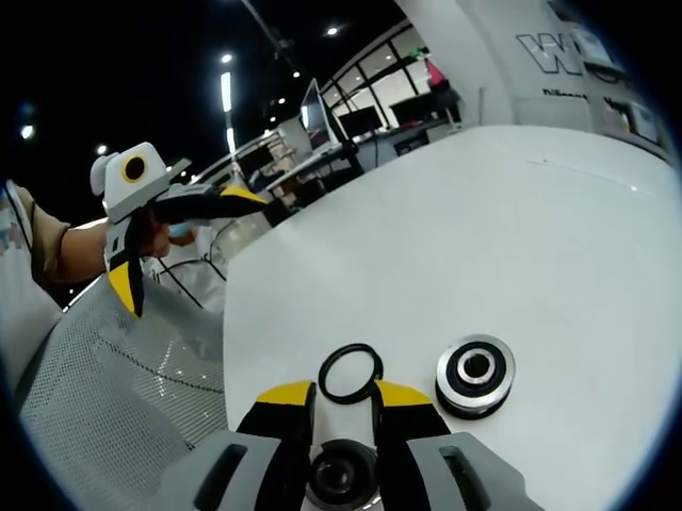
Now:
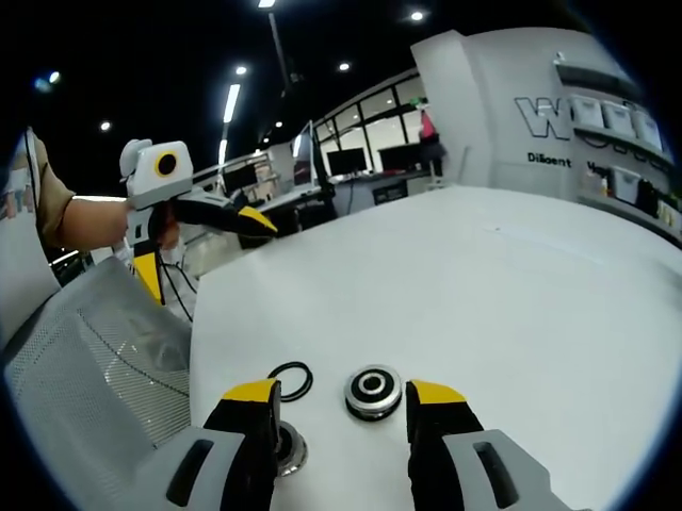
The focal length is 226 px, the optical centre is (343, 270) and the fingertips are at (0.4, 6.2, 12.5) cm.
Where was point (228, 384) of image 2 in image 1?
[265, 386]
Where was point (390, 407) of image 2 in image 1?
[503, 397]
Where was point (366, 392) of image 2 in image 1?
[468, 379]
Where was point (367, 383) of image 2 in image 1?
[468, 366]
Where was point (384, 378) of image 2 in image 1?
[492, 356]
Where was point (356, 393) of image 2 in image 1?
[454, 381]
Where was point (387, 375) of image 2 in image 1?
[495, 350]
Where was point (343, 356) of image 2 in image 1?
[415, 334]
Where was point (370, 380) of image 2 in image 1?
[472, 360]
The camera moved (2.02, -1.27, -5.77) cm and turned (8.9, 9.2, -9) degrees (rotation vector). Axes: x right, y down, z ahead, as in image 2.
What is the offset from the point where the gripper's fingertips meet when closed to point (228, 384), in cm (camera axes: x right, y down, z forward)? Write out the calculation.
Match in image 1: (265, 386)
Lens distortion: too large to triangulate
Depth by eye ≈ 18.8 cm
Right of the camera ≈ -11.8 cm
Down from the camera ≈ 11.7 cm
From the fingertips = (right, down, depth) − fingertips = (-11.8, 11.7, 18.8) − (0.4, 6.2, 12.5) = (-12.2, 5.5, 6.3) cm
Between the fingers? no
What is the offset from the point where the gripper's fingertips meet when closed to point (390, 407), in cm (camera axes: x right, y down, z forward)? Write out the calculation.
Match in image 1: (503, 397)
Lens distortion: too large to triangulate
Depth by eye ≈ 13.3 cm
Right of the camera ≈ 3.2 cm
Down from the camera ≈ 9.5 cm
From the fingertips = (right, down, depth) − fingertips = (3.2, 9.5, 13.3) − (0.4, 6.2, 12.5) = (2.8, 3.3, 0.8) cm
Between the fingers? no
